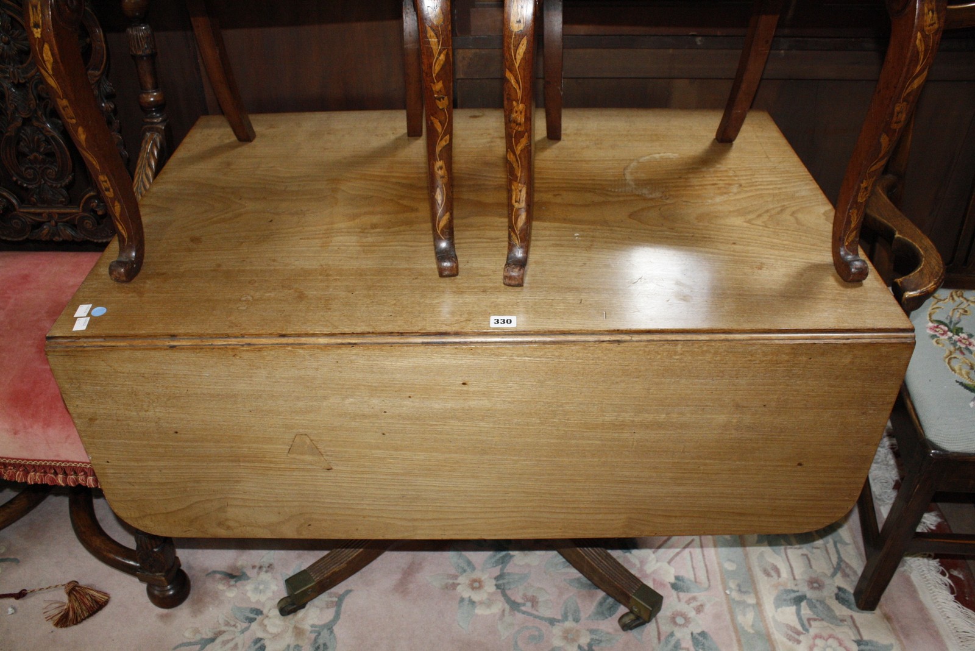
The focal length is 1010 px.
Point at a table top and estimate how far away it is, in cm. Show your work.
Location: (376, 255)
Edges: (95, 267), (874, 273)
Span in the image = sqrt((874 - 95)^2 + (273 - 267)^2) = 779 px
True span: about 108.2 cm
Depth = focal length * true span / span in the image = 1010 * 108.2 / 779 = 140.3 cm
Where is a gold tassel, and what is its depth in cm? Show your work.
Location: (75, 605)
Edges: (44, 618), (105, 592)
Span in the image = sqrt((105 - 44)^2 + (618 - 592)^2) = 66 px
True span: about 10.5 cm
Depth = focal length * true span / span in the image = 1010 * 10.5 / 66 = 160.7 cm
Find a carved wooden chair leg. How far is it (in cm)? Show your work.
Location: (896, 535)
Edges: (861, 609), (929, 459)
Span in the image = sqrt((929 - 861)^2 + (609 - 459)^2) = 165 px
True span: about 25.0 cm
Depth = focal length * true span / span in the image = 1010 * 25.0 / 165 = 153.0 cm
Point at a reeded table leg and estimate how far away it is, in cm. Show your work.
Location: (329, 572)
Edges: (278, 605), (387, 542)
Span in the image = sqrt((387 - 278)^2 + (605 - 542)^2) = 126 px
True span: about 20.2 cm
Depth = focal length * true span / span in the image = 1010 * 20.2 / 126 = 161.9 cm
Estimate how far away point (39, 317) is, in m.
1.533
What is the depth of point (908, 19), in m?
1.186
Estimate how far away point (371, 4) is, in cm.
167.6
